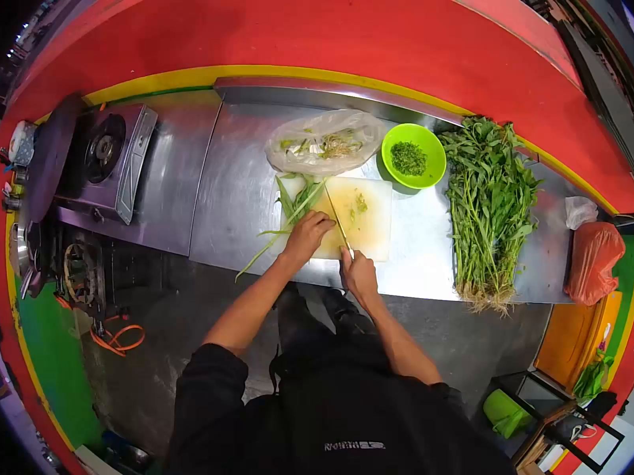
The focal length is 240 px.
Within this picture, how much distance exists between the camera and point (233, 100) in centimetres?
60.1

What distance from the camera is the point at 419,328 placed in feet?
4.83

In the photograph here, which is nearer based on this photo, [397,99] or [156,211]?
[397,99]

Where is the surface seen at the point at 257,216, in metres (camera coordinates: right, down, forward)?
(-0.152, -0.053, 0.602)

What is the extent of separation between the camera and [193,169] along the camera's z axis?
61.2 cm

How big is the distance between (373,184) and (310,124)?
0.714 feet

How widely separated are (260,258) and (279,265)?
0.13 meters

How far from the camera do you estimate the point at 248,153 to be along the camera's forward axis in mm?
600

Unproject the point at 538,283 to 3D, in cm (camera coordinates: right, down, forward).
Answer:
(80.8, 16.9, 59.7)

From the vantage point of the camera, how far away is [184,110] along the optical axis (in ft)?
2.02

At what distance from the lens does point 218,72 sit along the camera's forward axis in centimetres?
50.1

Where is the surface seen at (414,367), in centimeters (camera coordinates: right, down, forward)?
(17.8, 24.2, 37.7)

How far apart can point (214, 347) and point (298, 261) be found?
0.815 ft

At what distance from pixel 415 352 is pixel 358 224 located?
33.1 cm

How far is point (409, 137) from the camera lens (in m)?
0.59

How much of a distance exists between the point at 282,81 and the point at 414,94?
34.1 cm

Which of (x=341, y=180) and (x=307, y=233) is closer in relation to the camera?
(x=307, y=233)

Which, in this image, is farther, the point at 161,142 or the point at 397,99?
the point at 161,142

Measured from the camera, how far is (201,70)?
0.50 m

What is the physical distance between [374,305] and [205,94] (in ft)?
2.51

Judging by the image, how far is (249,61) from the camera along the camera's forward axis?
0.49m
